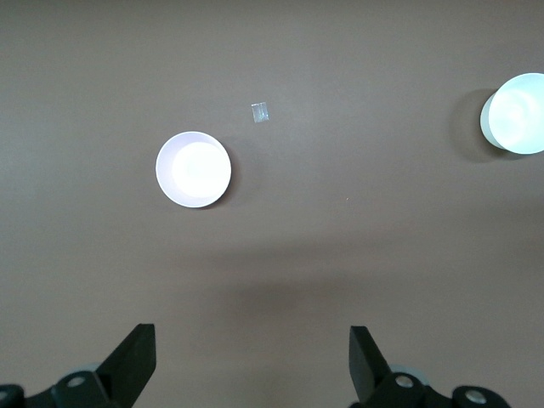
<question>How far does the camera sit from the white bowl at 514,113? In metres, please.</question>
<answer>It's 0.520 m away.</answer>
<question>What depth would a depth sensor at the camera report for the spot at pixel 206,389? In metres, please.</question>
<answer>About 0.606 m.</answer>
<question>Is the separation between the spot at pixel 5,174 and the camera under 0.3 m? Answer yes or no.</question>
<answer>no</answer>
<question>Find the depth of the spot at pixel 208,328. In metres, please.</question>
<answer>Approximately 0.591 m.</answer>
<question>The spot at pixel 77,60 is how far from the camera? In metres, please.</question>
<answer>0.538 m or so.</answer>
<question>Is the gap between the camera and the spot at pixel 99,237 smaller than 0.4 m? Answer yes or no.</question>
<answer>no</answer>
